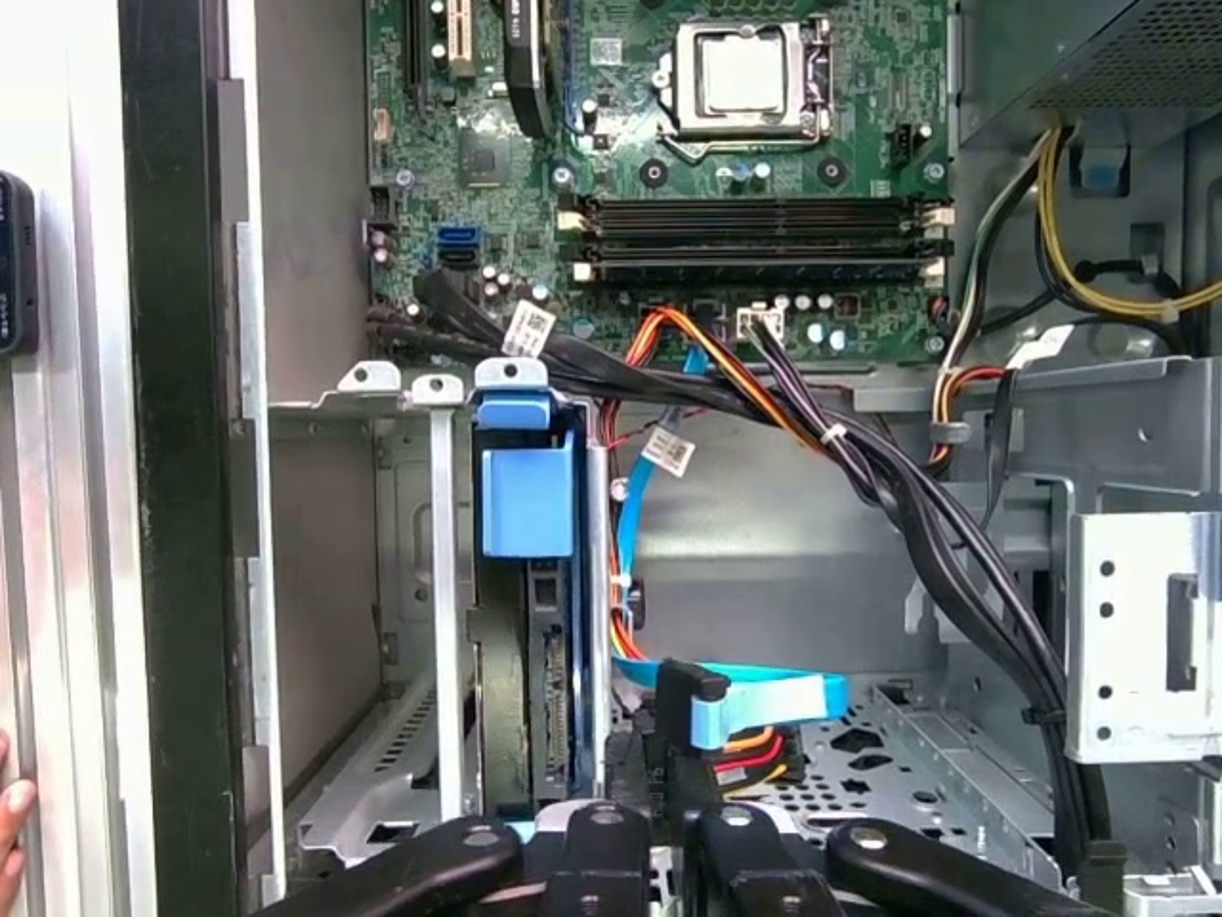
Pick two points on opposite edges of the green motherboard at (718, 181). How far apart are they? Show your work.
Actual span: about 24.2 cm
Endpoints: (371, 181), (948, 181)
Span in pixels = 948 - 371 = 577 px
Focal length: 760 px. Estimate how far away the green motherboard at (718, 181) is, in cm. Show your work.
Depth = focal length * actual span / span in pixels = 760 * 24.2 / 577 = 31.9 cm
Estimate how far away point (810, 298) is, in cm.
31.6
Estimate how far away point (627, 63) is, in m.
0.315
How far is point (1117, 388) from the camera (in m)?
0.212
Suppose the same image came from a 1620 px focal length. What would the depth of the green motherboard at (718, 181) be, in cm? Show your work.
Depth = focal length * actual span / span in pixels = 1620 * 24.2 / 577 = 67.9 cm
